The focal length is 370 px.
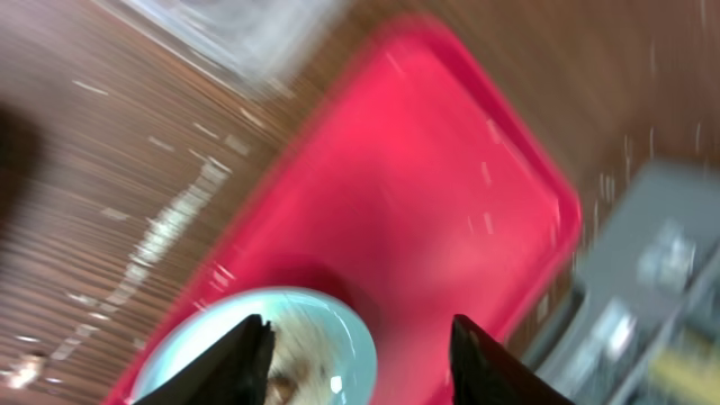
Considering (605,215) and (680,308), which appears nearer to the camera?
(680,308)

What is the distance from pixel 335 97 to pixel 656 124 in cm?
38.0

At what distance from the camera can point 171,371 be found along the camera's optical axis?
10.38 inches

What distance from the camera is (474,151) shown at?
0.32m

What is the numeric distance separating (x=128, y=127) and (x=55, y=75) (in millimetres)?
42

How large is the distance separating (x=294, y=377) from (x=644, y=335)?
0.34 meters

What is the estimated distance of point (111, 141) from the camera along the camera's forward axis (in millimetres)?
218

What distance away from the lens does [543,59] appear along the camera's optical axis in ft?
1.06

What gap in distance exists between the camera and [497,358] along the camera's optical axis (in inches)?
2.68

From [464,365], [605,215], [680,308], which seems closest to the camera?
[464,365]

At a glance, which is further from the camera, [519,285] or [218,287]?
[519,285]

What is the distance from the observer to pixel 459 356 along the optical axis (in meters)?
0.09

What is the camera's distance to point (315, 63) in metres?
0.25

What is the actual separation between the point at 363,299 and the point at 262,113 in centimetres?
17.5

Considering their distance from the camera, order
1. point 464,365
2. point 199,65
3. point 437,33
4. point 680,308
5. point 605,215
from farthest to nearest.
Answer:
point 605,215 > point 680,308 > point 437,33 > point 199,65 > point 464,365

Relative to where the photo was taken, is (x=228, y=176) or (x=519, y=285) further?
(x=519, y=285)

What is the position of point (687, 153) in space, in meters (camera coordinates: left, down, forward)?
(-0.403, -0.062, 0.445)

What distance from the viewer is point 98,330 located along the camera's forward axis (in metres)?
0.25

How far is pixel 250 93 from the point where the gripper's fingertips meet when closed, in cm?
19.2

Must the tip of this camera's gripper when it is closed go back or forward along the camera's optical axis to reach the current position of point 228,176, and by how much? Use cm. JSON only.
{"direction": "forward", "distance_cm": 15.4}

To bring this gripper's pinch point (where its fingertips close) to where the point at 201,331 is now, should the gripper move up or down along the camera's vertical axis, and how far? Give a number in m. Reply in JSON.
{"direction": "down", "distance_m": 0.060}

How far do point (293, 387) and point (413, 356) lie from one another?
0.408 ft

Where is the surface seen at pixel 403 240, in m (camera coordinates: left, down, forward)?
(-0.037, 0.031, 0.316)

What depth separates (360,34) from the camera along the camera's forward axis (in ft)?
0.84

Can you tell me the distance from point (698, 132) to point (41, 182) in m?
0.64

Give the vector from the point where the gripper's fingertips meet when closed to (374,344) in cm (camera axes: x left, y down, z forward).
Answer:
(-1.3, 9.6, 24.0)

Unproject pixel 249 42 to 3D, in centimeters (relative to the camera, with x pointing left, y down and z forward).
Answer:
(7.0, -10.1, 22.8)
